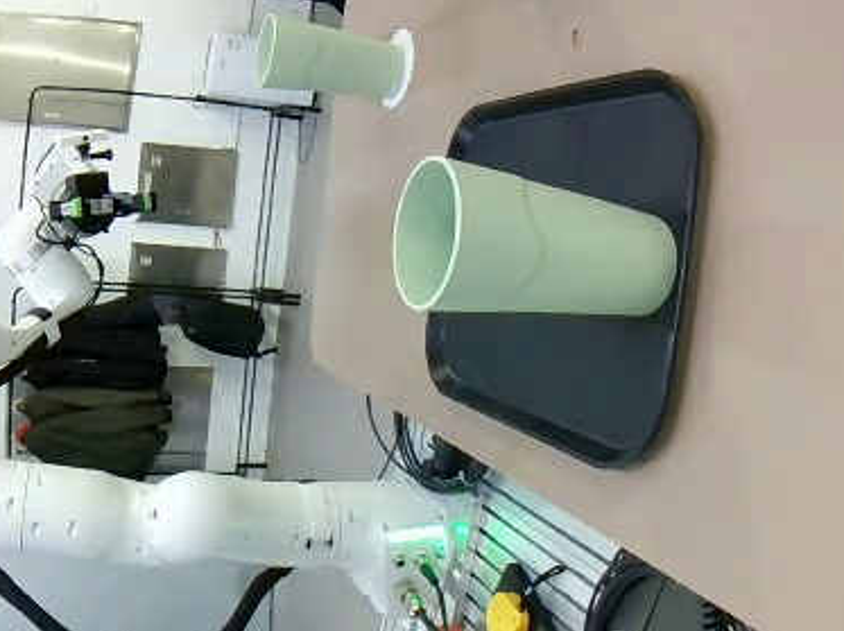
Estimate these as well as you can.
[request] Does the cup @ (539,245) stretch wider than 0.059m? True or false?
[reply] True
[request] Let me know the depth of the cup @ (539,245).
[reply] Approximately 430mm.
